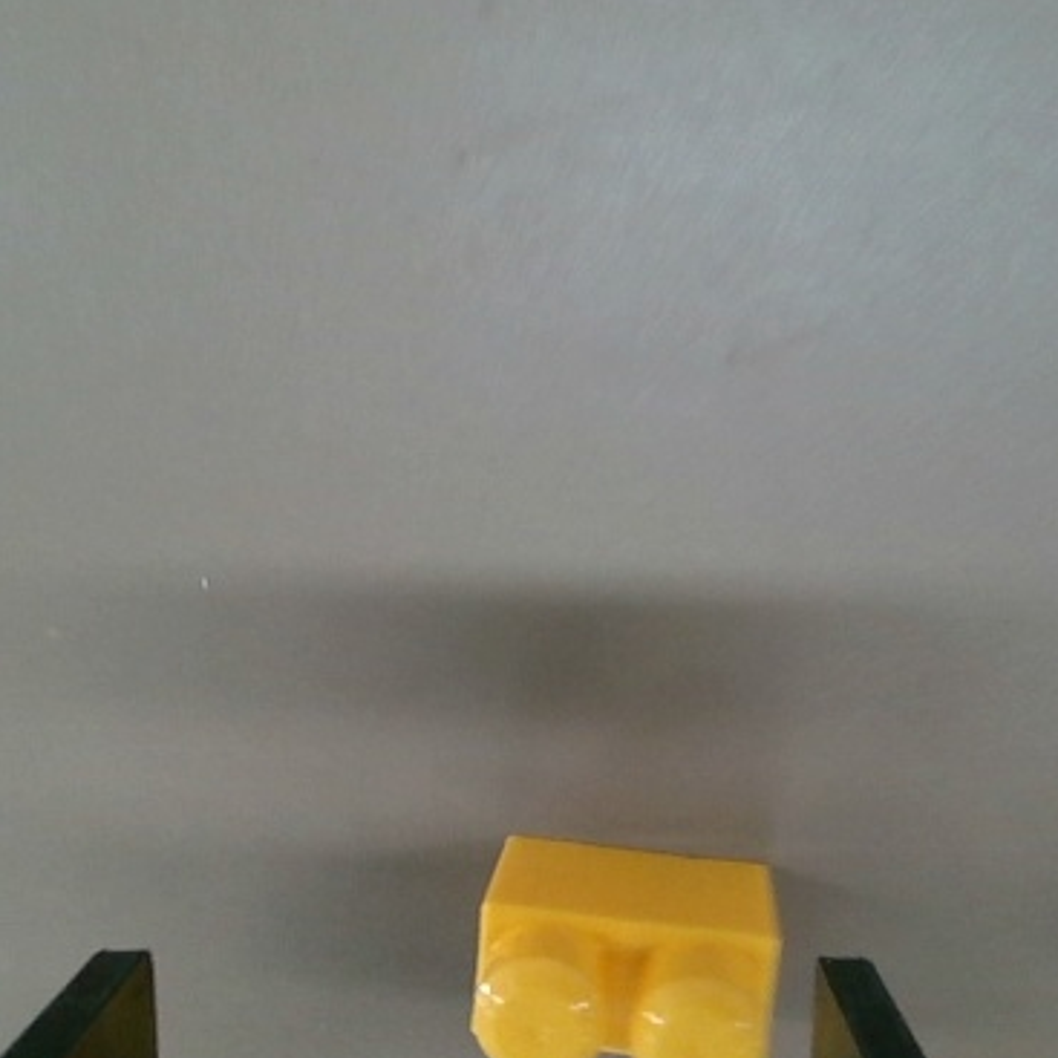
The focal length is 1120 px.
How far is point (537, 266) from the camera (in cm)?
24.4
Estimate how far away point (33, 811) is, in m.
0.275
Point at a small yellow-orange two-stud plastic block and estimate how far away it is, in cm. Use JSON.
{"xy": [644, 952], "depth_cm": 22.7}
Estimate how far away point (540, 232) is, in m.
0.243
